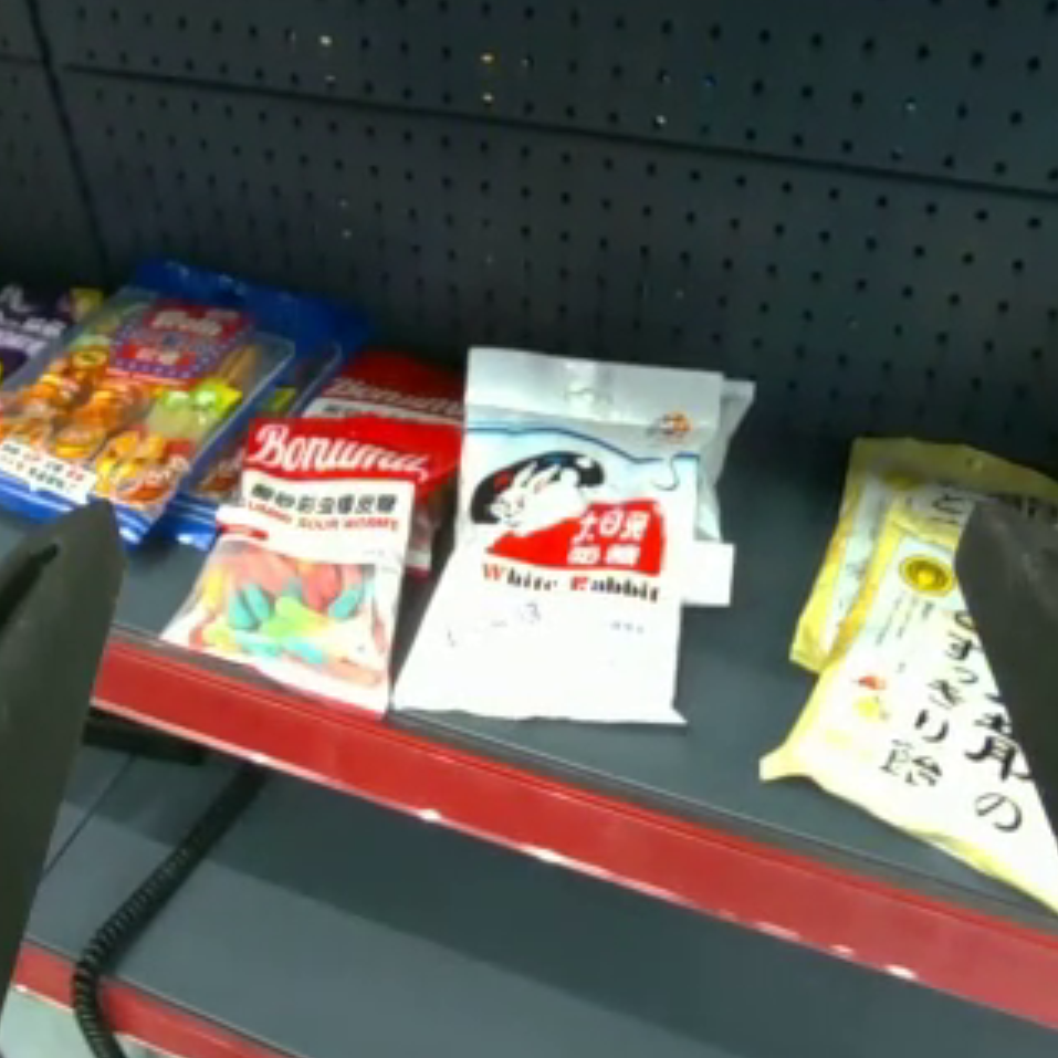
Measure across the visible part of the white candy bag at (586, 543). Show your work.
Actual size ≈ 11.6 cm
Edge pixels: (459, 528), (686, 556)
Apparent size = √((686 − 459)² + (556 − 528)²) = 229 px
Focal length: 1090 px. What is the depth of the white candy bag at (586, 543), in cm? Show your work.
Distance = focal length × actual size / apparent size = 1090 × 11.6 / 229 = 55.2 cm
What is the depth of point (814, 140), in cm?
56.1
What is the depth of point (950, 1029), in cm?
81.1
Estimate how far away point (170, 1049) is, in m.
0.87
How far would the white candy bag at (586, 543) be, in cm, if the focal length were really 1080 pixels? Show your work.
Distance = focal length × actual size / apparent size = 1080 × 11.6 / 229 = 54.7 cm
